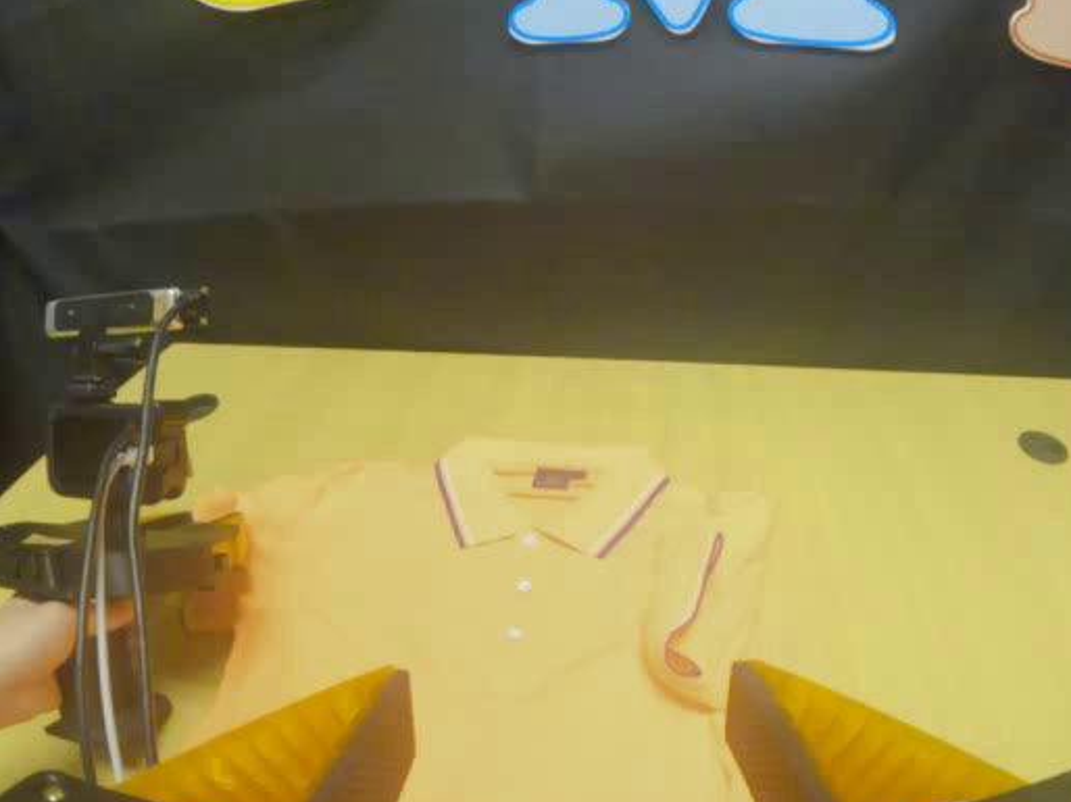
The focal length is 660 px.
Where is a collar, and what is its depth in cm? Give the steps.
Pixel: (524, 486)
Opposite edges: (440, 490), (650, 505)
Size in the image = √((650 - 440)² + (505 - 490)²) = 211 px
Actual size ≈ 15.6 cm
Depth = focal length × actual size / size in the image = 660 × 15.6 / 211 = 48.8 cm
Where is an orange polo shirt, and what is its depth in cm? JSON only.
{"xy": [588, 721], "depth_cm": 31.3}
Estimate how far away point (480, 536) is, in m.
0.44
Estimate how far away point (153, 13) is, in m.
0.54
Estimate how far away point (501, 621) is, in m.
0.38
